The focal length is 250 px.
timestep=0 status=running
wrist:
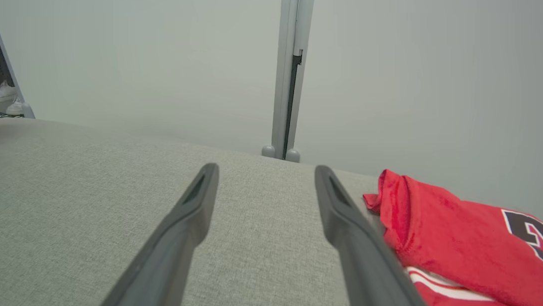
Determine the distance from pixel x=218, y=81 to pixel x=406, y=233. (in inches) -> 22.1 in
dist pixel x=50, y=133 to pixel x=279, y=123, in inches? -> 19.0 in
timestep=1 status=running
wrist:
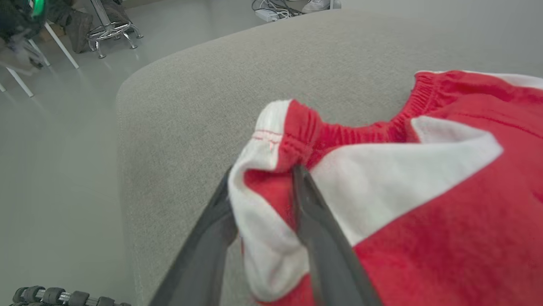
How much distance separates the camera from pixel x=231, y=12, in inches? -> 75.8 in
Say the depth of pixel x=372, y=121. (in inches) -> 8.3 in
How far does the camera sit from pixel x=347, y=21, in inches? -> 16.4 in
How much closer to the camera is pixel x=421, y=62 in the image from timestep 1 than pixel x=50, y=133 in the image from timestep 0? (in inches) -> 5.3 in
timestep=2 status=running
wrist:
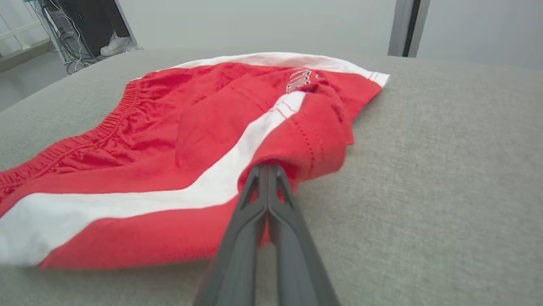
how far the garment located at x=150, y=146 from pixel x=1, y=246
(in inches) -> 4.7 in
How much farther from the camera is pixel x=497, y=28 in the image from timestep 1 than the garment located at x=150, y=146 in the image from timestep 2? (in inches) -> 11.3 in
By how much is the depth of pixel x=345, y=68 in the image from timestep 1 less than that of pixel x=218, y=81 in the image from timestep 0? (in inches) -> 14.0 in
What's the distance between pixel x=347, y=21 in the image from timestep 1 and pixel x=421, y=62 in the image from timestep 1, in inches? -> 7.0 in
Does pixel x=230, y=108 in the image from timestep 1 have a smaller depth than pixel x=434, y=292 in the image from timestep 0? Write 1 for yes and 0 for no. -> 0
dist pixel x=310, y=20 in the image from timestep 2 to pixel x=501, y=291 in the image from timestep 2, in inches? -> 25.9 in
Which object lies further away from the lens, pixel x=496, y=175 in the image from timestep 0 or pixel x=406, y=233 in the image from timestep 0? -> pixel x=496, y=175 in the image from timestep 0
